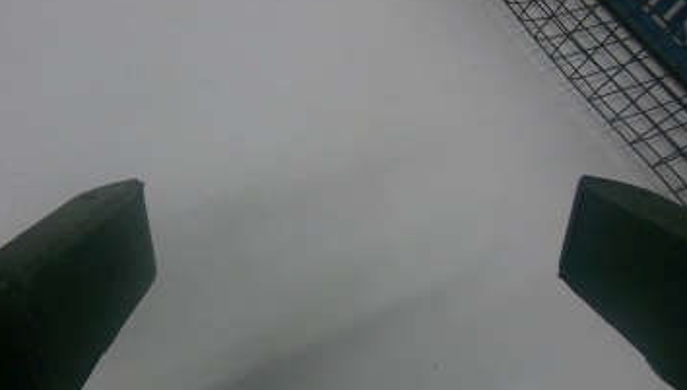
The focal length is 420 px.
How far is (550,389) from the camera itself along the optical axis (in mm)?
133

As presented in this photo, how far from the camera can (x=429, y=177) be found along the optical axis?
6.56 inches

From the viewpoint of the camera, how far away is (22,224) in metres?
0.13

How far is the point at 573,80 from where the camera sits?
20.7 cm

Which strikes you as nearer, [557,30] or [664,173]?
[664,173]

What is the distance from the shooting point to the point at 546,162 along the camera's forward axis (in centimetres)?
17.9

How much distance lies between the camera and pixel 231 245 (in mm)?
141

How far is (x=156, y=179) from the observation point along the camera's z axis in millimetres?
148

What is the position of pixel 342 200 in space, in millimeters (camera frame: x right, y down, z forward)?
(-1, 2, 156)

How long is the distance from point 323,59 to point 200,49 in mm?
53

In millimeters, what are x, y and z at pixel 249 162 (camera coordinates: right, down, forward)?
(-35, -12, 157)

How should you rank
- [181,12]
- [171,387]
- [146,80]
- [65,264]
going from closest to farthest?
[65,264], [171,387], [146,80], [181,12]

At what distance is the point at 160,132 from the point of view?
158 millimetres

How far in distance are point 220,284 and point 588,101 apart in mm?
184

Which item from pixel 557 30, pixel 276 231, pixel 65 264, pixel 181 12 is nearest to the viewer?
pixel 65 264

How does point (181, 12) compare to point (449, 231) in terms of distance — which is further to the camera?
point (181, 12)

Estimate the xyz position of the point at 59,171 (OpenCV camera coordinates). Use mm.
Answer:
(-100, -8, 144)

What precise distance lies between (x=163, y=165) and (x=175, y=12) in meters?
0.08

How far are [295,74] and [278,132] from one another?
0.03 m

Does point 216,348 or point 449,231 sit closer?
point 216,348

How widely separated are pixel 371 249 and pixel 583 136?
0.374ft

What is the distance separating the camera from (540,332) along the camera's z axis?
0.467ft

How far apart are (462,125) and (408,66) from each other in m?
0.04
